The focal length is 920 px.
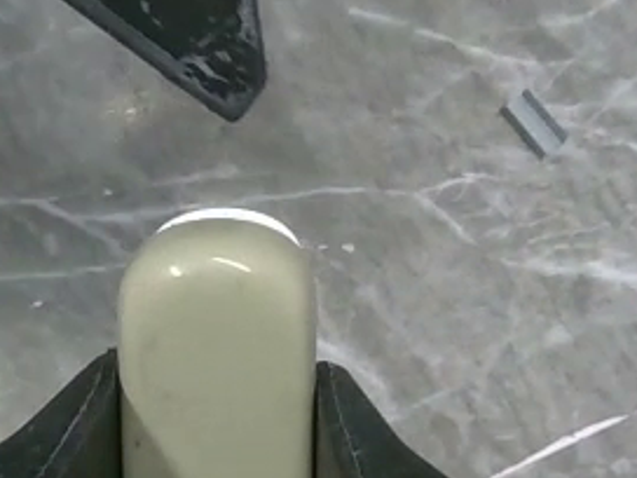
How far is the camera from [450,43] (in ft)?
1.284

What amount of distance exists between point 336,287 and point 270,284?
0.231 metres

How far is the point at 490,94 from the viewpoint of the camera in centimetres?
38.7

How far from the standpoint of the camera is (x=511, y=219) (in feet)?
1.225

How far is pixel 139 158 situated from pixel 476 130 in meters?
0.137

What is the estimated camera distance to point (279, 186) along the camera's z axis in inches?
14.29

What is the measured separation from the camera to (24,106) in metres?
0.356

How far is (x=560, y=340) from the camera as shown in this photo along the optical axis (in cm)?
36.2

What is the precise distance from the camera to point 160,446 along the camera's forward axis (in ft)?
0.416

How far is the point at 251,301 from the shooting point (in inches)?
4.90

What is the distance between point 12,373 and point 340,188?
0.143 m

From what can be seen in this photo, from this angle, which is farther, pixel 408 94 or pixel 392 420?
pixel 408 94

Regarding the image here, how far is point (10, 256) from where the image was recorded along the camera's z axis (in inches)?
13.36

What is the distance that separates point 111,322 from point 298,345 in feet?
0.736

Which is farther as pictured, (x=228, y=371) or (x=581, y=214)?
(x=581, y=214)

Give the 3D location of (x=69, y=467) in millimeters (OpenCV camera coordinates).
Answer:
(-27, 25, 98)

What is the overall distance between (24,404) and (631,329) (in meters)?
0.234

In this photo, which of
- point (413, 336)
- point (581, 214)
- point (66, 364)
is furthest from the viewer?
point (581, 214)

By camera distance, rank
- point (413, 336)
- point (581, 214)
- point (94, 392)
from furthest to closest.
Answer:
point (581, 214), point (413, 336), point (94, 392)

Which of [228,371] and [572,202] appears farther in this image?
[572,202]

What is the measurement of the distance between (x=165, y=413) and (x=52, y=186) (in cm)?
24.1

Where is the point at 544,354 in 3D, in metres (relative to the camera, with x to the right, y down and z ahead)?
(0.086, 0.045, 0.360)

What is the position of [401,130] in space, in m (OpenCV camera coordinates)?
(0.033, -0.044, 0.377)
